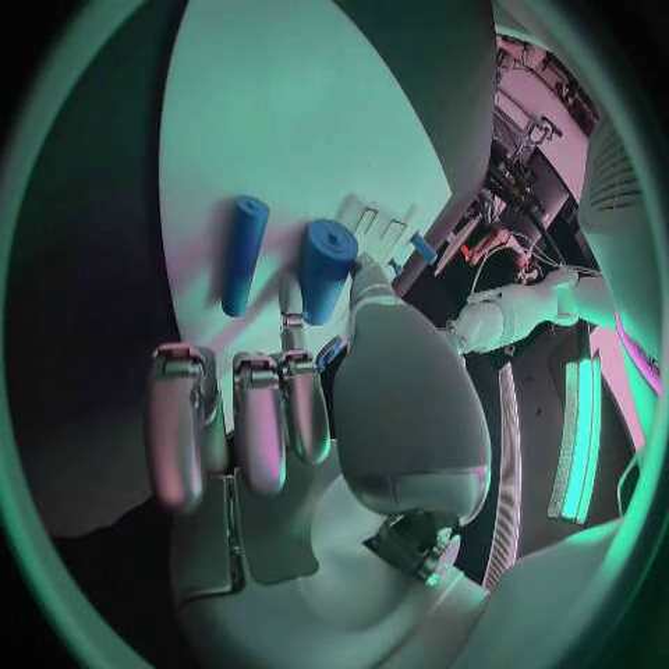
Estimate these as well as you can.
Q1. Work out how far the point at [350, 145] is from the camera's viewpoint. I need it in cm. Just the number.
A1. 8.4

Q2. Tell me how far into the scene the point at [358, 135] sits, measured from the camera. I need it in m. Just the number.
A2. 0.082

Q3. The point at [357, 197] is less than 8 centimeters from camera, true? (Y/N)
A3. N

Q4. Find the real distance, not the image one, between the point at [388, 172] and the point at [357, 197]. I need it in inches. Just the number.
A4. 1.3

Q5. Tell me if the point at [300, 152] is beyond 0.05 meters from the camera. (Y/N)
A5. Y

